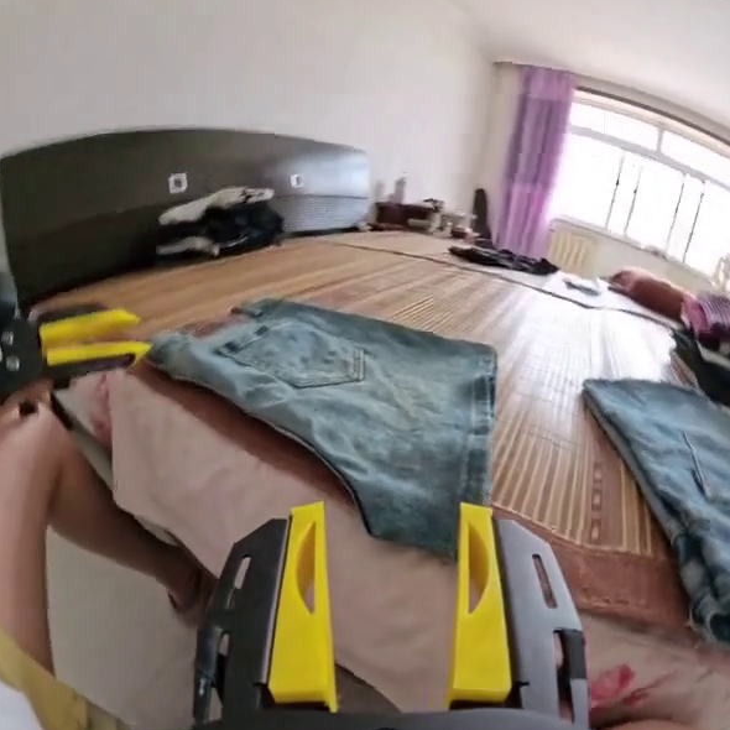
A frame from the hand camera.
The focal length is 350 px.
Please determine whether the surface at (588, 202) is closer to the camera than the surface at (457, 450).
nope
Find which of the surface at (360, 584) and the surface at (523, 425) lies farther from the camera.
the surface at (523, 425)
Could you estimate how far the surface at (309, 208) is from the camera? Round it.
roughly 2.74 metres
Is the surface at (339, 163) at less than 3.9 metres from the camera?
yep
camera to the surface at (225, 376) distance pls
Round it.
roughly 0.53 metres
Tell me how far it is between the surface at (588, 202) and the surface at (225, 376). Round it.
roughly 6.15 metres
How far would I have to move to get from the surface at (339, 163) to the surface at (523, 425) in a straight line? Round it.
roughly 3.05 metres
